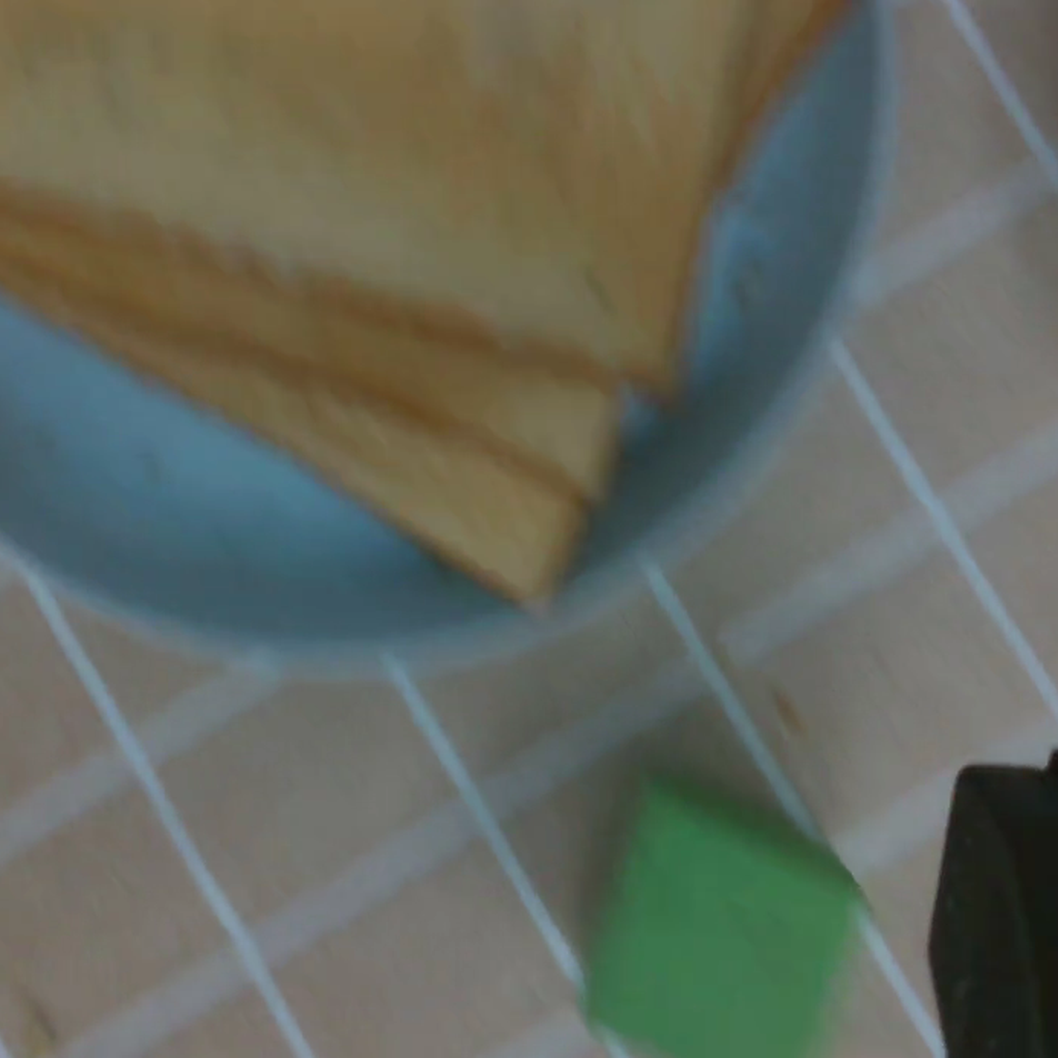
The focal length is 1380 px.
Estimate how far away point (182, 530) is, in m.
0.245
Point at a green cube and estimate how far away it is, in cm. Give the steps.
Location: (732, 910)
Endpoints: (610, 900), (834, 974)
Size in pixels = sqrt((834 - 610)^2 + (974 - 900)^2) = 236 px
Actual size ≈ 3.5 cm
Distance from the camera = focal length * actual size / size in pixels = 1380 * 3.5 / 236 = 20.5 cm
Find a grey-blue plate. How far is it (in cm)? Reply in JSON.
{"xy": [141, 503], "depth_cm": 24.6}
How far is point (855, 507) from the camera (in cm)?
24.6
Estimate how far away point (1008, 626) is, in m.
0.243
